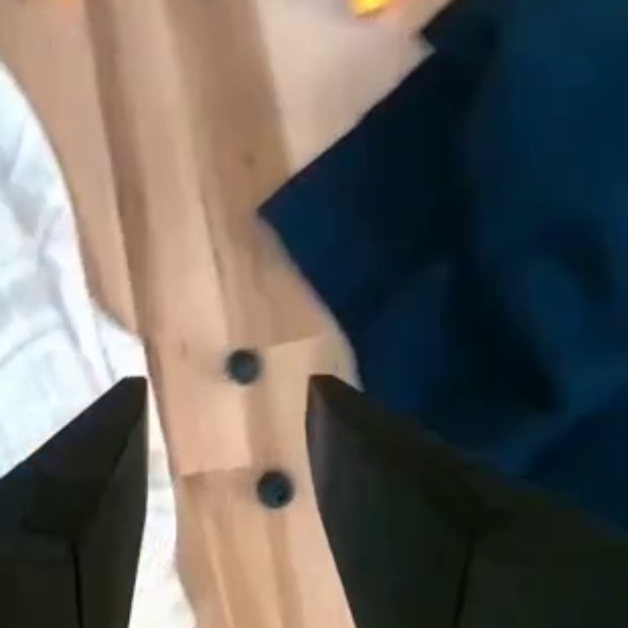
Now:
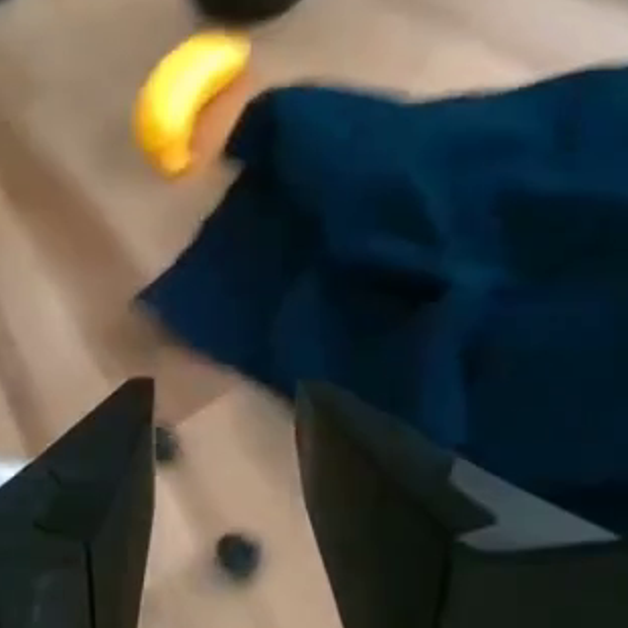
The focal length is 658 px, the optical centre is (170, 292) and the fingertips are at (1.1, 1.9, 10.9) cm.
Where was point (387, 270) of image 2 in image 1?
[515, 331]
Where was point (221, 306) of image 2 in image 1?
[345, 244]
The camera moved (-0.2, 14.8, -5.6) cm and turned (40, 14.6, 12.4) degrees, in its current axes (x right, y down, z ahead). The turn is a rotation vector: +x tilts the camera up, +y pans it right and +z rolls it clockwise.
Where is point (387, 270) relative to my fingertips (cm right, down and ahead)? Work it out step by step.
Same point in image 1: (515, 331)
Lens distortion: small
With the camera's turn undone = (515, 331) rotated by (-40, -14.6, -12.4) degrees = (441, 784)
Parallax in y = 784 - 270 = 514 px
Pixels from centre = 784 - 292 = 492 px
Depth = (focal length * move down - pixels from centre * move ahead) / parallax = (658 * 14.8 - 492 * (-5.6)) / 514 = (9738.4 - (-2755.2)) / 514 = 12493.6 / 514 = 24.3 cm
Right of the camera = (x - centre x) * depth / focal length = (387 - 170) * 24.3 / 658 = 8.0 cm
Down from the camera = (y - centre y) * depth / focal length = (270 - 292) * 24.3 / 658 = -0.8 cm
Offset = (right, down, depth) - fingertips = (8.0, -0.8, 24.3) - (1.1, 1.9, 10.9) = (6.9, -2.7, 13.4) cm
Between the fingers? no
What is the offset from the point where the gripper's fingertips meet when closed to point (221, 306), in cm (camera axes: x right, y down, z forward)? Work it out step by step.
Same point in image 1: (345, 244)
Lens distortion: small
With the camera's turn undone = (345, 244) rotated by (-40, -14.6, -12.4) degrees = (226, 729)
Parallax in y = 729 - 306 = 423 px
Pixels from centre = 729 - 292 = 437 px
Depth = (focal length * move down - pixels from centre * move ahead) / parallax = (658 * 14.8 - 437 * (-5.6)) / 423 = (9738.4 - (-2447.2)) / 423 = 12185.6 / 423 = 28.8 cm
Right of the camera = (x - centre x) * depth / focal length = (221 - 170) * 28.8 / 658 = 2.2 cm
Down from the camera = (y - centre y) * depth / focal length = (306 - 292) * 28.8 / 658 = 0.6 cm
Offset = (right, down, depth) - fingertips = (2.2, 0.6, 28.8) - (1.1, 1.9, 10.9) = (1.1, -1.3, 17.9) cm
Between the fingers? no
